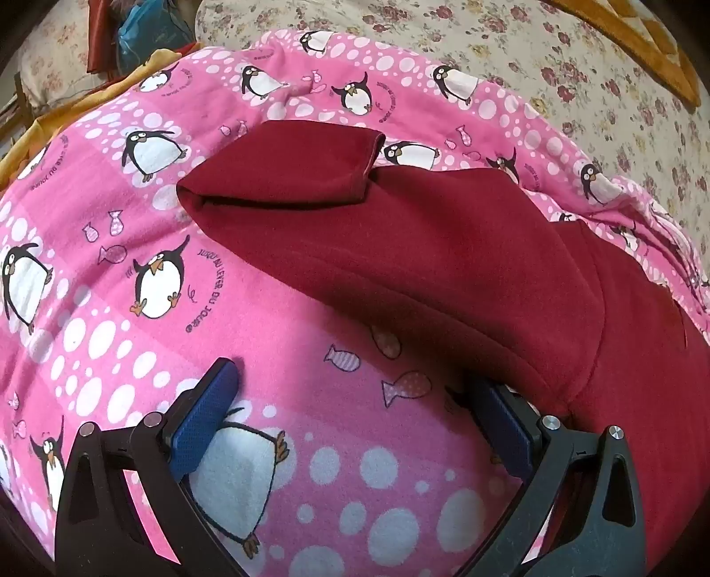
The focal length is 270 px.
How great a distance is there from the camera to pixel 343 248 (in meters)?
0.128

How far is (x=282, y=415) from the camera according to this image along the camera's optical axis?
84 mm

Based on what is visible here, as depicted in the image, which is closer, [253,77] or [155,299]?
[155,299]

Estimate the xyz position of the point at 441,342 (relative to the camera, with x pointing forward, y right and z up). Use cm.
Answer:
(9.7, 3.4, -1.9)

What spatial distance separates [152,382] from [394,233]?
0.137 meters

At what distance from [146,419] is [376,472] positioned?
0.254 ft

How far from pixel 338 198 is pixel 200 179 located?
0.096 meters

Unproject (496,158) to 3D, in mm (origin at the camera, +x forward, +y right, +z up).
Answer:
(245, 161, 147)

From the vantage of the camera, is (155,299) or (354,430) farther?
(155,299)

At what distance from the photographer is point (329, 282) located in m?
0.116

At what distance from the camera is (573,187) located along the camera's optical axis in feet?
0.663

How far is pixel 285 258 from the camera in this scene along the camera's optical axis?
0.127 metres

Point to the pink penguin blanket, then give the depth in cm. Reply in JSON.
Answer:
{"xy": [132, 310], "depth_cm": 11.7}

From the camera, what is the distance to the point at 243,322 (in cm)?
11.5

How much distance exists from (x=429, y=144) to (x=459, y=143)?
0.034 metres

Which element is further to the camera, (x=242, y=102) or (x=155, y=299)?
(x=242, y=102)

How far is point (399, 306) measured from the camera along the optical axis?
4.09 inches

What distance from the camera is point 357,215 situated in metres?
0.146
